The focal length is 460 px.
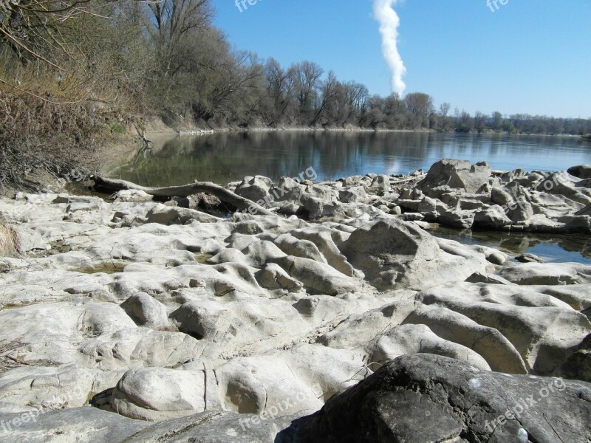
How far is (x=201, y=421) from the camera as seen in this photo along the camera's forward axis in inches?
81.8

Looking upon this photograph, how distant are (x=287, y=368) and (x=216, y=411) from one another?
1106 millimetres

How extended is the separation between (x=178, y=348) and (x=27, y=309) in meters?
1.36

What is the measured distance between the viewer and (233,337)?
383 centimetres

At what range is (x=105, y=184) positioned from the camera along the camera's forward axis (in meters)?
12.4

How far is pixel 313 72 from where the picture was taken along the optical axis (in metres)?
76.4

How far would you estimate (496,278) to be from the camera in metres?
5.47

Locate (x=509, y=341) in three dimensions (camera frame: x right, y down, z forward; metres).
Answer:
(1.72, 0.96, 3.73)

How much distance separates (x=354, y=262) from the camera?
20.0 ft

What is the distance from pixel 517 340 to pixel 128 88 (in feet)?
51.4

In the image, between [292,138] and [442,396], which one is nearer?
[442,396]

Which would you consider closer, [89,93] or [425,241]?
[425,241]

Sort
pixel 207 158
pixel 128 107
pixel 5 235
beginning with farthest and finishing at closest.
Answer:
pixel 207 158, pixel 128 107, pixel 5 235

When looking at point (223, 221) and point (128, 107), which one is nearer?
point (223, 221)

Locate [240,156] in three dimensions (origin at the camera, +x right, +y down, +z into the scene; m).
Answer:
(-2.89, -3.39, 24.41)

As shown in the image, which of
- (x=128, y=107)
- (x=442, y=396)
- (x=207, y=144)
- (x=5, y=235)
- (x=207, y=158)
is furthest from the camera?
(x=207, y=144)

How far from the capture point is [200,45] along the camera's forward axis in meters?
42.8

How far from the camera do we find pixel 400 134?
71875mm

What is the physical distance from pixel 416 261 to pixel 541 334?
2095 millimetres

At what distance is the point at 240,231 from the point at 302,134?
5347 cm

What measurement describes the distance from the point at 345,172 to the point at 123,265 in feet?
52.8

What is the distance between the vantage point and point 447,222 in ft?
35.7

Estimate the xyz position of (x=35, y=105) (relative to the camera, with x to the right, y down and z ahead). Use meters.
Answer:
(-5.54, -2.46, 9.88)
